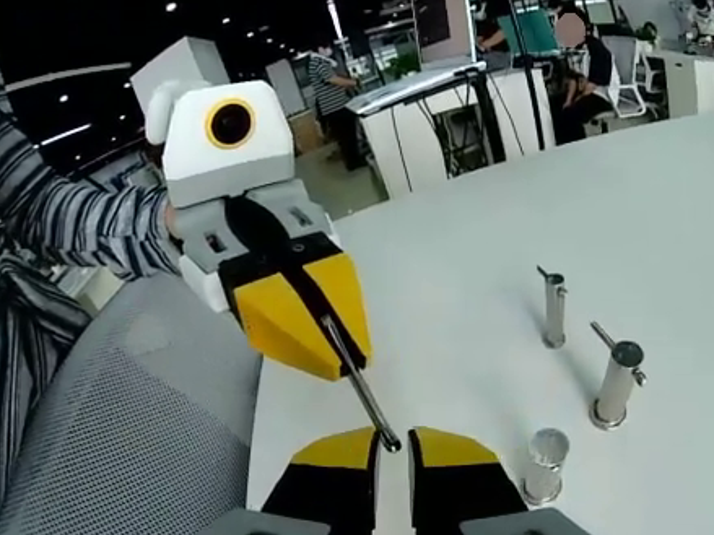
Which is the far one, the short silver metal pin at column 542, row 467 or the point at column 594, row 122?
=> point at column 594, row 122
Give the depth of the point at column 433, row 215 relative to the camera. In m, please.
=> 0.477
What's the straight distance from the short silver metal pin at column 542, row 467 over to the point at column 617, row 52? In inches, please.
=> 104.3
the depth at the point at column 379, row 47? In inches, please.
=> 154.3
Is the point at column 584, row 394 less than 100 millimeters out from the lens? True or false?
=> False
